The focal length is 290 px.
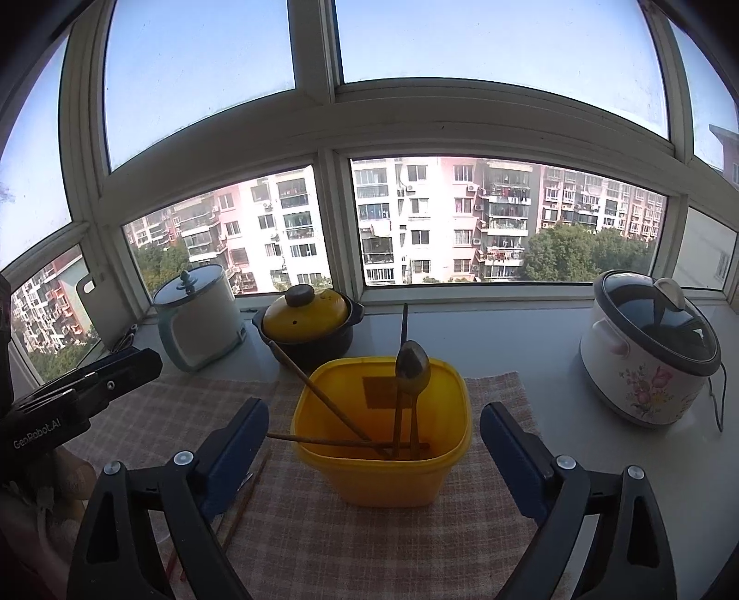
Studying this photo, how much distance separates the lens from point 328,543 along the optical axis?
0.777ft

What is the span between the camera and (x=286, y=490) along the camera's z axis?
0.294 m

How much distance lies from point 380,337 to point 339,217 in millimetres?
241

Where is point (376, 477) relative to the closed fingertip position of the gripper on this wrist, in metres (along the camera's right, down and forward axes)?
(0.002, 0.085, 0.068)

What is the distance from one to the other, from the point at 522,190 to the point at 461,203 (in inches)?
5.43

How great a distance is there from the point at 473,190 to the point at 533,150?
0.154 metres

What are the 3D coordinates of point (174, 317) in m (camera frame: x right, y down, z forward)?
(-0.349, -0.008, 0.415)

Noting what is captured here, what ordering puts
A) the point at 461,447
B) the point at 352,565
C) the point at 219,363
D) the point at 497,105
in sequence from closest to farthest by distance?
1. the point at 461,447
2. the point at 352,565
3. the point at 497,105
4. the point at 219,363

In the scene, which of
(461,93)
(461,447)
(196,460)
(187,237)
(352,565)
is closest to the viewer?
(196,460)

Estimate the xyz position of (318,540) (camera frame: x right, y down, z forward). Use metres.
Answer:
(-0.058, 0.240, 0.240)

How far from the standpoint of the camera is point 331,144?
16.25 inches

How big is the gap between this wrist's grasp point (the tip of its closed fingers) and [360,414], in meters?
0.199

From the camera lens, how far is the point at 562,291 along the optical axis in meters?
0.570

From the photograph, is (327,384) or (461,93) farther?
(461,93)

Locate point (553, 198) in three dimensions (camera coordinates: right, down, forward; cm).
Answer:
(38.7, -26.4, 47.8)

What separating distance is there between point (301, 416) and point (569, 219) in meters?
0.650

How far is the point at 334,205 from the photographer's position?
1.617 ft

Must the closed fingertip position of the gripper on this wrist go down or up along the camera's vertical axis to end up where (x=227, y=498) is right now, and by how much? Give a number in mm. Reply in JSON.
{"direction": "down", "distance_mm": 21}

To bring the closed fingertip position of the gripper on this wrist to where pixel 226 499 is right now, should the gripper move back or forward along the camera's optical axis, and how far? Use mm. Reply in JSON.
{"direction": "back", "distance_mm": 60}

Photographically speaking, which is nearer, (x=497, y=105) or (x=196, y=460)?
(x=196, y=460)

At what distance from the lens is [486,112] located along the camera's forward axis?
34.8cm

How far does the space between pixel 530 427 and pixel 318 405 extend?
278 millimetres

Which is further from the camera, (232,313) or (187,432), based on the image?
(232,313)

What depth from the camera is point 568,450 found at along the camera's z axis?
0.283 metres

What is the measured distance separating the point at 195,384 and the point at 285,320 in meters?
0.233

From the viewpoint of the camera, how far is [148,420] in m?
0.380

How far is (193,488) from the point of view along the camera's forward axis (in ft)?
0.200
